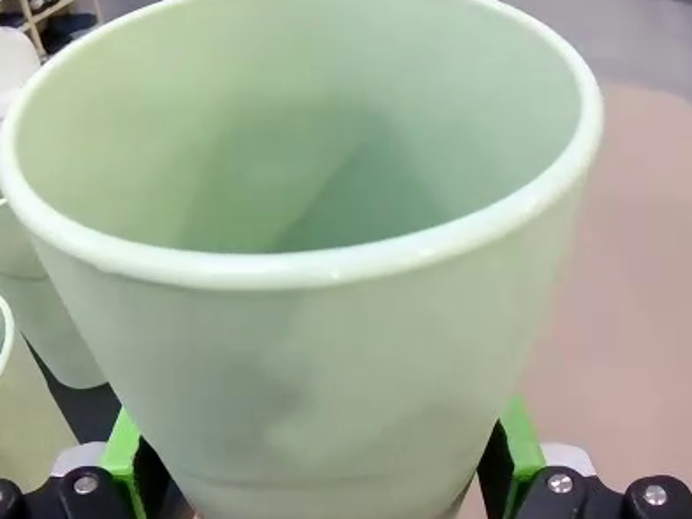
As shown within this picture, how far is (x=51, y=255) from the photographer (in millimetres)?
64

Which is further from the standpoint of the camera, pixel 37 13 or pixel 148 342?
pixel 37 13

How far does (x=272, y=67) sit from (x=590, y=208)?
421mm

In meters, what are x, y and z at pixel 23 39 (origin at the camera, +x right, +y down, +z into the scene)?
(-0.383, -0.259, 0.662)

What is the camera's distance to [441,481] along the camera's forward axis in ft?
0.326

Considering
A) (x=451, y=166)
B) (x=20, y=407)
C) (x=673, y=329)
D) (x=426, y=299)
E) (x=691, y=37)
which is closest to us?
(x=426, y=299)

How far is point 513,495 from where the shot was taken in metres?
0.111

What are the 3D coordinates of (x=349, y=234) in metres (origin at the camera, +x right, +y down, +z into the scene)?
(0.001, -0.005, 0.136)

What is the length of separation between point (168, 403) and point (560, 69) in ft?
0.229

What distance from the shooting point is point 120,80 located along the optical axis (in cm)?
10.0

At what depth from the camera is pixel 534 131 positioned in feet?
0.307

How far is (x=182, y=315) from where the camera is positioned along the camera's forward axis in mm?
60

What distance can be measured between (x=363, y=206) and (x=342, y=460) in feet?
0.206

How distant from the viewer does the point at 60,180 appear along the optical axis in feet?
0.290

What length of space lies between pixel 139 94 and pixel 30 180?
34 millimetres

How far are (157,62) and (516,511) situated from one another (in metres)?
0.097

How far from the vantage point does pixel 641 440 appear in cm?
32.8

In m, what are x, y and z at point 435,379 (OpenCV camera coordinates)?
(0.010, 0.014, 0.073)

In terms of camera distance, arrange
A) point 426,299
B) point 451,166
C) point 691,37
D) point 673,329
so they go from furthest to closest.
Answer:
point 691,37
point 673,329
point 451,166
point 426,299

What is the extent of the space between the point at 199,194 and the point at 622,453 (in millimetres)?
298

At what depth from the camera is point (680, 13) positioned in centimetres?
290.1

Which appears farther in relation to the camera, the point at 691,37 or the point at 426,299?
the point at 691,37

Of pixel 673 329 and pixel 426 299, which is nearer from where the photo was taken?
pixel 426 299
